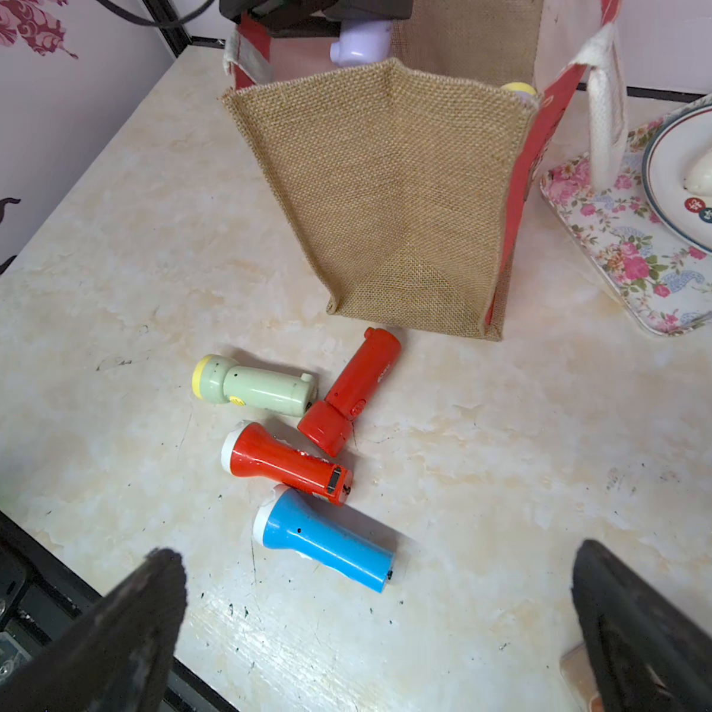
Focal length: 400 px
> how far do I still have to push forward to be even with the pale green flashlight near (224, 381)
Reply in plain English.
27.5 centimeters ahead.
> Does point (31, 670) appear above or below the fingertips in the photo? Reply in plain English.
In the photo, point (31, 670) is below the fingertips.
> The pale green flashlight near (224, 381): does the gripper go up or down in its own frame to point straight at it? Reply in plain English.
The gripper should go down.
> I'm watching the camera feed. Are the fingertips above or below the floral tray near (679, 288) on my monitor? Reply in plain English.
The fingertips appear below the floral tray near (679, 288) in the photo.
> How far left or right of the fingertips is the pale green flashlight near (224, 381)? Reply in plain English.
From here, 15.5 centimeters left.
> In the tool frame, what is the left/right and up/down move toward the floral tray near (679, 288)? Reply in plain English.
Move 28.7 centimeters right and 4.0 centimeters down.
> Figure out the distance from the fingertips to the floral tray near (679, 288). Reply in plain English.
It measures 42.1 centimeters.
